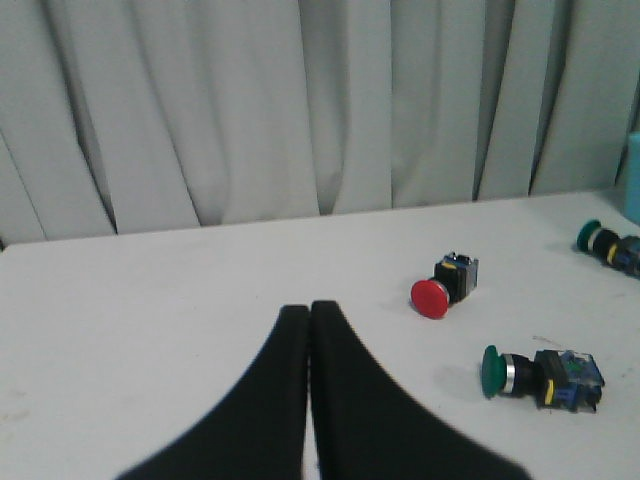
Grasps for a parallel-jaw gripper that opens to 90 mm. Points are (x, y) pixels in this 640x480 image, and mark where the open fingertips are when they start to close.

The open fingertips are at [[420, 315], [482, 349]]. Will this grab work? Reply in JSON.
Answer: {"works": false, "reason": "finger_hits_object"}

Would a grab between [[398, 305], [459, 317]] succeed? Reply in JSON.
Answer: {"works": true}

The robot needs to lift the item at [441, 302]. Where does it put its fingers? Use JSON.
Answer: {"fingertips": [[388, 298], [473, 322]]}

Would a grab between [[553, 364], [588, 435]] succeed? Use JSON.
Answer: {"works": true}

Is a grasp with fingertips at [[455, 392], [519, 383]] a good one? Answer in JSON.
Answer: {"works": false, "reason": "finger_hits_object"}

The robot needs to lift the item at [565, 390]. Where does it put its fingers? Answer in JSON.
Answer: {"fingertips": [[489, 416], [605, 407]]}

